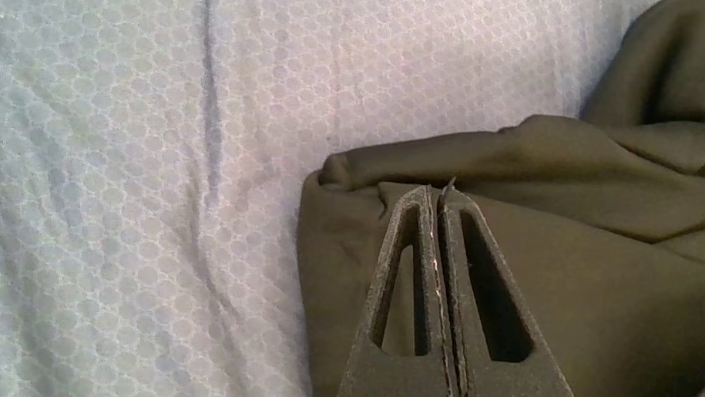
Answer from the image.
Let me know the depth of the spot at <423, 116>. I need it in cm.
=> It's about 28.1 centimetres away.
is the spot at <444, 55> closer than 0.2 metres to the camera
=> no
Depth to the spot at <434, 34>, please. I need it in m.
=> Somewhere near 0.290 metres.
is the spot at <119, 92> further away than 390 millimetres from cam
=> no
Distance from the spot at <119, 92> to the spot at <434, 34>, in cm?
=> approx 16.7 centimetres
